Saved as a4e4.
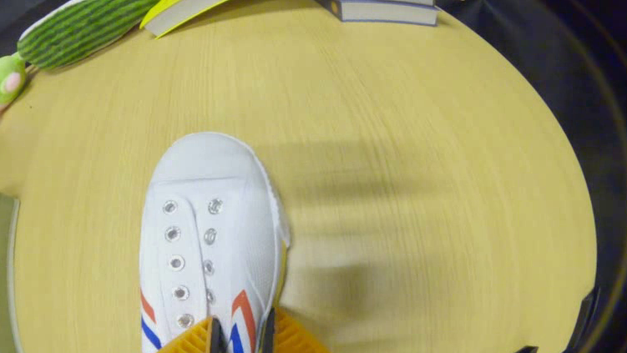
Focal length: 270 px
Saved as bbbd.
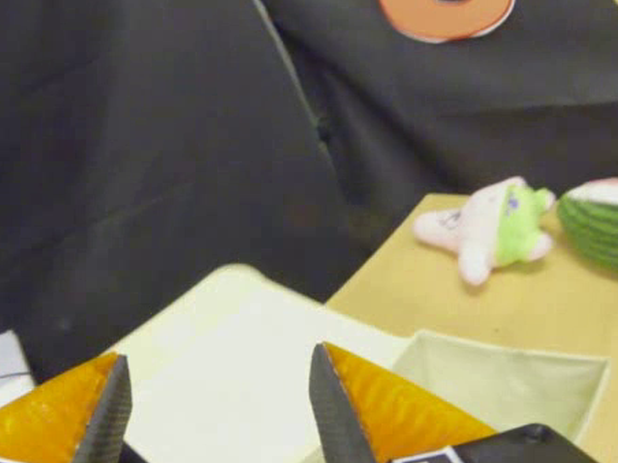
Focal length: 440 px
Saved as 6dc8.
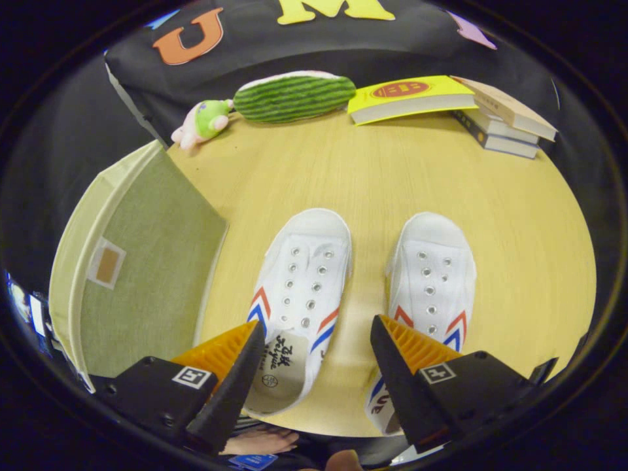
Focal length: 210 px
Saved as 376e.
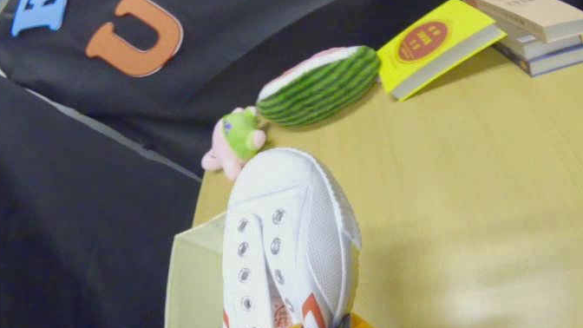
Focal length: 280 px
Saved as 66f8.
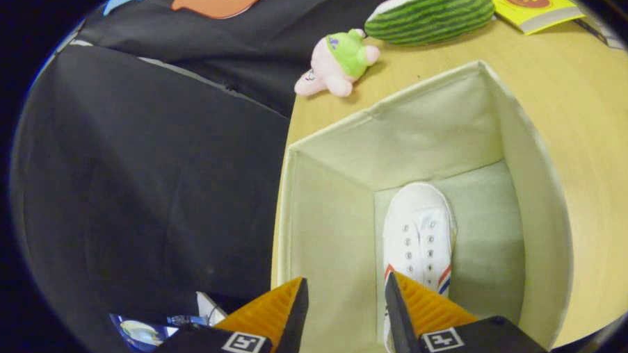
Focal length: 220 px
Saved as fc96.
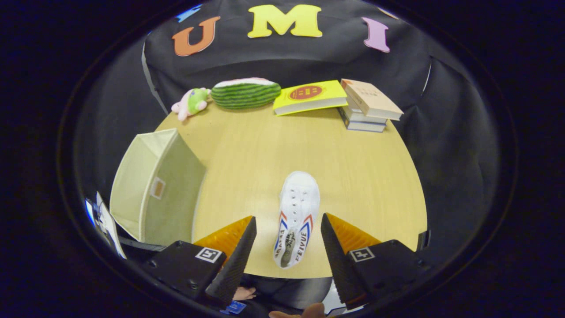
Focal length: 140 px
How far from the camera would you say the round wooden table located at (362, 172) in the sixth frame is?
36.4 cm.
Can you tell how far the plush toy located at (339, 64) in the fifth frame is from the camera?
41.6 cm.
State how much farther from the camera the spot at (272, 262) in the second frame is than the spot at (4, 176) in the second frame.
35.1 cm.
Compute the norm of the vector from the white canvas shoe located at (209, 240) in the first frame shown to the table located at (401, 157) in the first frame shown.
15.7 cm.
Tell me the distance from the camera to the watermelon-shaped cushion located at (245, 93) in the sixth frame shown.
45.5 cm.
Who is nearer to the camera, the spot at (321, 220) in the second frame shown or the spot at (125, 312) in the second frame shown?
The spot at (125, 312) in the second frame shown.
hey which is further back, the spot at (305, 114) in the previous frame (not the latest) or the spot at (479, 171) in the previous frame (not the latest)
The spot at (305, 114) in the previous frame (not the latest).
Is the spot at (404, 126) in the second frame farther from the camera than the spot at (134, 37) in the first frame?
Yep.
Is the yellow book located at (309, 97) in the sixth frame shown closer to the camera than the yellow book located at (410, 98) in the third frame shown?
Nope.
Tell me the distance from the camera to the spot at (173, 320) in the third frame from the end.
35.4 cm.
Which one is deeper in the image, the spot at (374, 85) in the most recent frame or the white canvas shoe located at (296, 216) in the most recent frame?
The spot at (374, 85) in the most recent frame.
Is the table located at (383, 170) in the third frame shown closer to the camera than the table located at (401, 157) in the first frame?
Nope.
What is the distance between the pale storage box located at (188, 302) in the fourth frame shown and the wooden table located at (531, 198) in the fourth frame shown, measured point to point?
55.2 cm.
